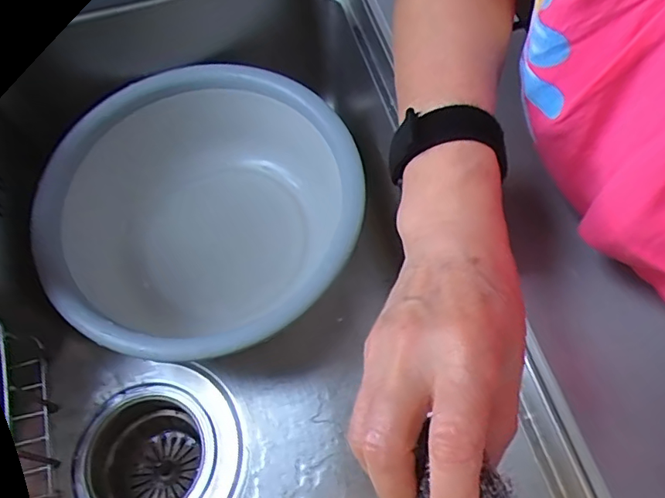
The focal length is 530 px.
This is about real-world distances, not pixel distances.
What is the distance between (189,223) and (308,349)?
0.221 metres

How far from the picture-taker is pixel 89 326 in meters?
0.461

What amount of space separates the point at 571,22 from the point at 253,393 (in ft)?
1.452

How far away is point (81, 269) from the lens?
0.554 meters

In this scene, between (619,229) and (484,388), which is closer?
(484,388)

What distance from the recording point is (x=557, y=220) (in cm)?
37.6

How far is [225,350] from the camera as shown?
0.460 meters

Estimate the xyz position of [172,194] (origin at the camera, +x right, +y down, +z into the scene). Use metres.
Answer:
(-0.195, -0.067, 0.645)

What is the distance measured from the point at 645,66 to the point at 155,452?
595 mm

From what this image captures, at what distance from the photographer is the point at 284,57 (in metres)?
0.718

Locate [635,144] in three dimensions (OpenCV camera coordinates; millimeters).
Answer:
(140, -48, 243)

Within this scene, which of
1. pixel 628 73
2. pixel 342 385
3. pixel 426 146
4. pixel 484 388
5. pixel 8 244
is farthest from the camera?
pixel 342 385

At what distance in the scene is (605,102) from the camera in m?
0.250

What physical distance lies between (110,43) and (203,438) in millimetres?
460

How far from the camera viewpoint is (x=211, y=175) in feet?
2.127

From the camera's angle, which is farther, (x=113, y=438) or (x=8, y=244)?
(x=113, y=438)

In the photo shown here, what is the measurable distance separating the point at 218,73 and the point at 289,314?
0.973 ft

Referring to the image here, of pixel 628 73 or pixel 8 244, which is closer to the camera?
pixel 628 73

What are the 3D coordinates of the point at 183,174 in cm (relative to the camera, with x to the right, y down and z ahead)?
(-18.2, -9.1, 64.4)

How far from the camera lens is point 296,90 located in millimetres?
569

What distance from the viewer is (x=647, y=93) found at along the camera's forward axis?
0.754 ft

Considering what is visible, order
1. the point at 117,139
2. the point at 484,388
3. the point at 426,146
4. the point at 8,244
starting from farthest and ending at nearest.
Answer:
1. the point at 117,139
2. the point at 8,244
3. the point at 426,146
4. the point at 484,388

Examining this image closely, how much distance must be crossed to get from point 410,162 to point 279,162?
1.165 ft
